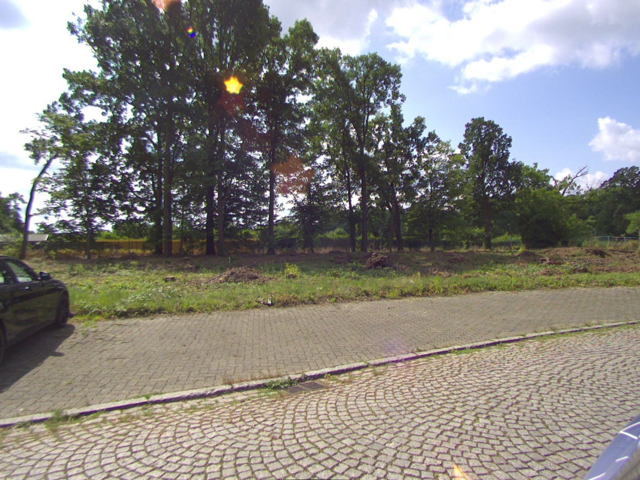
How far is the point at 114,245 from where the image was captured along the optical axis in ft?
137

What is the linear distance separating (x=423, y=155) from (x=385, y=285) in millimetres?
45612

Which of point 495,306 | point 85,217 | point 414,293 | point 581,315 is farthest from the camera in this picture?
point 85,217

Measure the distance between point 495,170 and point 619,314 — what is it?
65.3 metres

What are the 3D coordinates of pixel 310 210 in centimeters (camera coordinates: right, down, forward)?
(-107, -322, 4471)

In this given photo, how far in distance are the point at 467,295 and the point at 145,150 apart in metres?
35.7

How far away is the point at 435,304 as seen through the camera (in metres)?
10.3

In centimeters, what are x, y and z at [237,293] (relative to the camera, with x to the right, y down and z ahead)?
(-227, 140, 1088)

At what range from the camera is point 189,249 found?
3995cm

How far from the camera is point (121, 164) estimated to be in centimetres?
4522

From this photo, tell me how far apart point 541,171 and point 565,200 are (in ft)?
57.1

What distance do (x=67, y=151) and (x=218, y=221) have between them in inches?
530

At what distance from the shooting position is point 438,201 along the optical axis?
174 ft

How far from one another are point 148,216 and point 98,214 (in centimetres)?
486

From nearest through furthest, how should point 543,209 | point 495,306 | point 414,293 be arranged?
point 495,306 < point 414,293 < point 543,209

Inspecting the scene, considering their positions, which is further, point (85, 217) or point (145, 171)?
point (145, 171)

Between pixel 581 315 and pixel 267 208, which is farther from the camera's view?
pixel 267 208

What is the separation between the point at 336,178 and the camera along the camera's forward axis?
51195 millimetres

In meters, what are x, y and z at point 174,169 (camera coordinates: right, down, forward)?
(-13.19, -6.18, 35.70)

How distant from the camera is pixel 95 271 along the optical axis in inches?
871

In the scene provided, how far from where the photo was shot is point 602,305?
10.1 meters

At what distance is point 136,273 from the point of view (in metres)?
21.6

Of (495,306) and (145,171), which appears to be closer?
(495,306)
